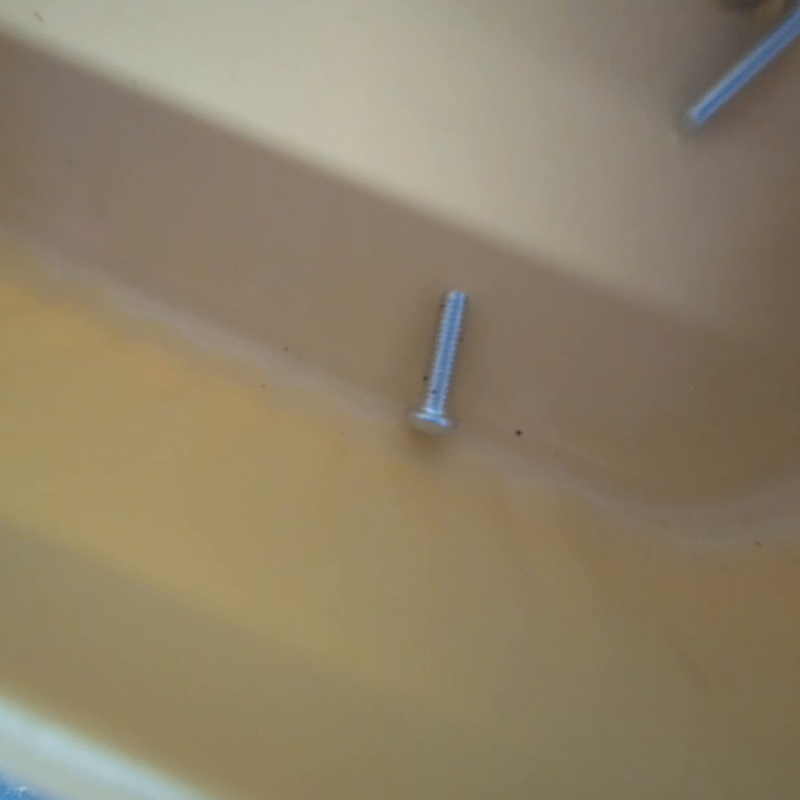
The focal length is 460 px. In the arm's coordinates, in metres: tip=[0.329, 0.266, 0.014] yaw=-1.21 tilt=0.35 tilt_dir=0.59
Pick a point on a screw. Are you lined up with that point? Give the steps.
Screw: pixel (427, 418)
Where the gripper would land: (355, 646)
Gap right in the picture: about 0.013 m
Gap up in the picture: about 0.049 m
Picture right, in the arm's axes = (cos(yaw), sin(yaw)) = (cos(-1.21), sin(-1.21)) = (0.353, -0.936)
Picture up, in the arm's axes = (-sin(yaw), cos(yaw)) = (0.936, 0.353)
Move = gap right * picture right + gap up * picture up = 0.013 * (0.353, -0.936) + 0.049 * (0.936, 0.353) = (0.050, 0.005) m
New position = tip + move = (0.329, 0.266) + (0.050, 0.005) = (0.379, 0.271) m
Distance to move = sqrt(0.050^2 + 0.005^2) = 0.050 m
Lined up (within 0.02 m)? 0.050 >= 0.02, so no
